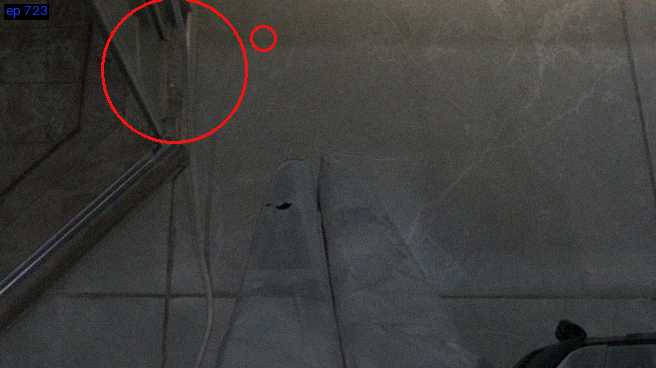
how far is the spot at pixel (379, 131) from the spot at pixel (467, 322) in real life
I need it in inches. Approximately 9.3 inches.
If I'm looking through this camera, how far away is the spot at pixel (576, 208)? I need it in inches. Somewhere near 27.7 inches.
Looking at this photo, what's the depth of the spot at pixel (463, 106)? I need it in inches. Approximately 28.4 inches.
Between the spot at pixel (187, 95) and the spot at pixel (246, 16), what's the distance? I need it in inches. It comes to 5.1 inches.
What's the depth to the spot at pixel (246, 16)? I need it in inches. Approximately 28.3 inches.
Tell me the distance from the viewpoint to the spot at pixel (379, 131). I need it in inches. 27.6 inches or so.
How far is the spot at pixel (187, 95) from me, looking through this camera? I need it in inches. That's 26.4 inches.
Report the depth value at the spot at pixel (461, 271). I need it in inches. 26.2 inches, roughly.
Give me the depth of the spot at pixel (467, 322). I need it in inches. 25.6 inches or so.
